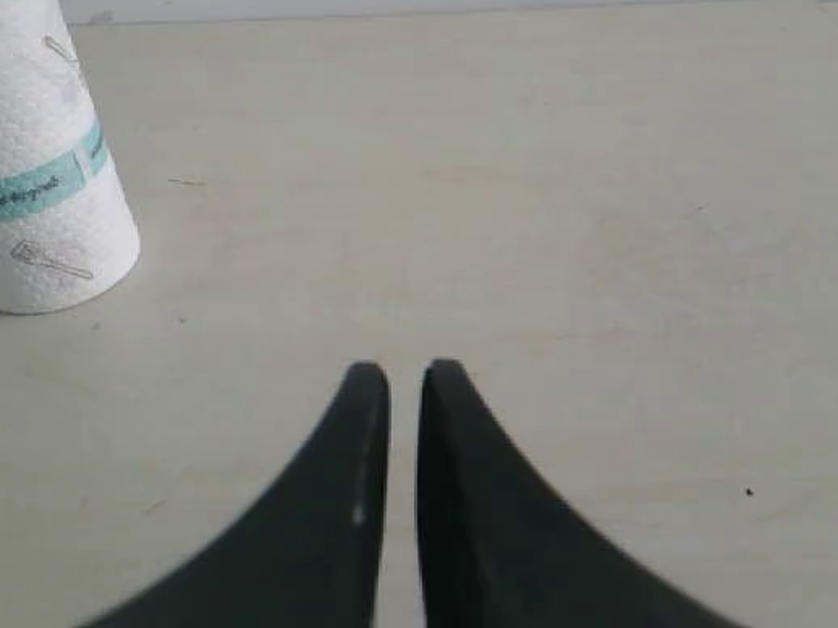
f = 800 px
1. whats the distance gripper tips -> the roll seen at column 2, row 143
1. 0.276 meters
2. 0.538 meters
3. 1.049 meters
1.
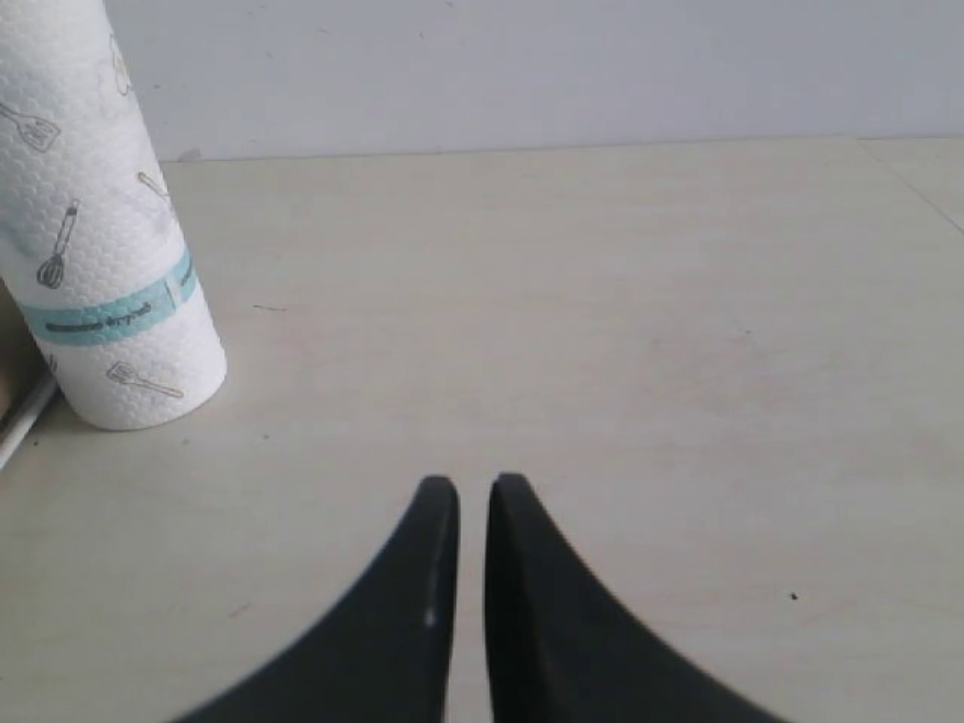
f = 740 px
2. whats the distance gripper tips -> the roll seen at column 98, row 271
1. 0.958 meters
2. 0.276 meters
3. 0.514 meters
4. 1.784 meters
2.
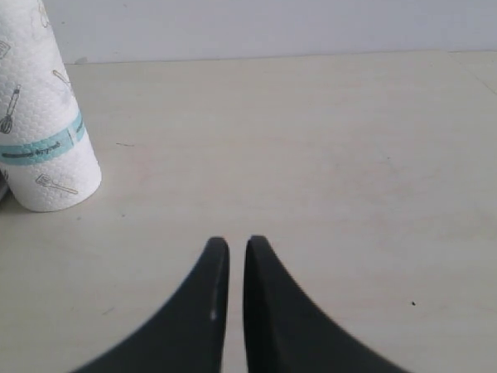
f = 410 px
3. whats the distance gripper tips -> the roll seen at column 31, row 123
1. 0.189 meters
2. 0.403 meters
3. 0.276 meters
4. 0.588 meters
3.
